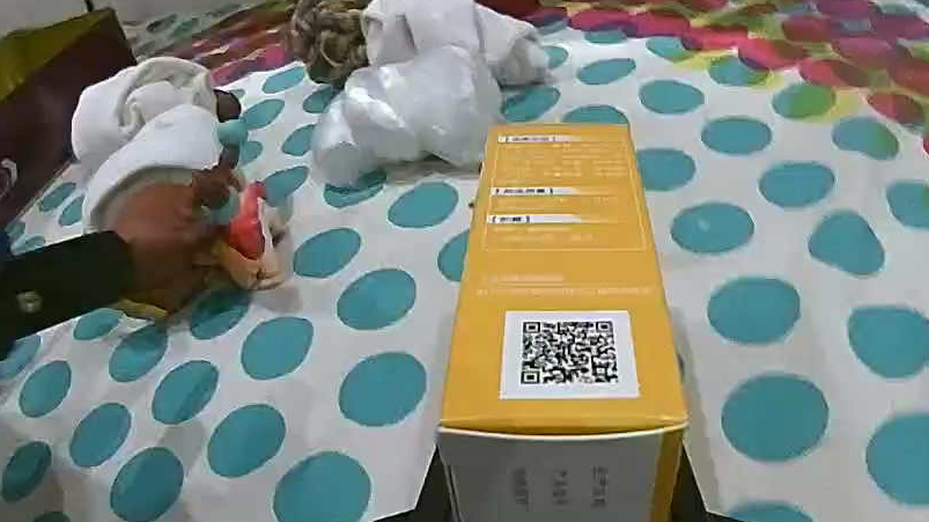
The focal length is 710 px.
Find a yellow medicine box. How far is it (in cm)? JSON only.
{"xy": [563, 293], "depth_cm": 10.1}
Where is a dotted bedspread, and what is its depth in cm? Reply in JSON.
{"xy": [795, 420], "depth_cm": 15.5}
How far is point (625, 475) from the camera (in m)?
0.087
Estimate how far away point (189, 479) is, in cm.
16.7
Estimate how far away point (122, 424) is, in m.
0.184
